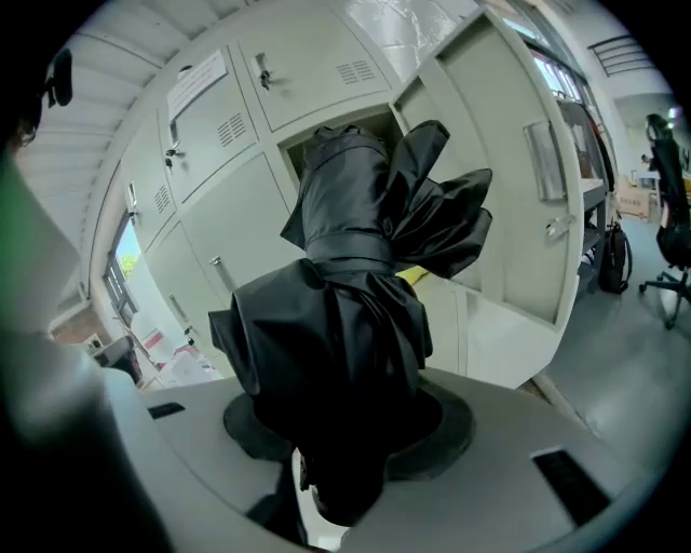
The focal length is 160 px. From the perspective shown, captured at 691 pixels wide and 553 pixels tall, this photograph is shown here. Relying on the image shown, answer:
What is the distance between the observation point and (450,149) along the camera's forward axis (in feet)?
0.834

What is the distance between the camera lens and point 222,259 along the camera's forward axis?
1.240ft

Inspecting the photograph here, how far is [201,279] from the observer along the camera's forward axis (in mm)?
397

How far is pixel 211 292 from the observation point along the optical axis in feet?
1.352

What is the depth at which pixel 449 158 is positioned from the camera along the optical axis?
27.1cm

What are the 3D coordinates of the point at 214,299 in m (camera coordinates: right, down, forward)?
(-0.407, 0.070, 0.421)

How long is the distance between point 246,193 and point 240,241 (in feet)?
0.386

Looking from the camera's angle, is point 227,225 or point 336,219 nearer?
point 336,219

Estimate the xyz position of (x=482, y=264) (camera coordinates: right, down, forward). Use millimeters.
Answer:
(328, -32, 326)

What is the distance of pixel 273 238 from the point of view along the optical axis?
1.190 feet

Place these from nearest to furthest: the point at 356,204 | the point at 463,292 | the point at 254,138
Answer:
1. the point at 356,204
2. the point at 254,138
3. the point at 463,292

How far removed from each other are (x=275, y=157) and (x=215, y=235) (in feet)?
0.831

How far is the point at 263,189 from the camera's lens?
1.065 ft

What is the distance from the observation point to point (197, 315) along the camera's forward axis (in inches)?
17.33

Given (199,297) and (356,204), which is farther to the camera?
(199,297)

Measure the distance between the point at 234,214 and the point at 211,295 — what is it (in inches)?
10.42

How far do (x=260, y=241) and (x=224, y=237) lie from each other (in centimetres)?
11.0
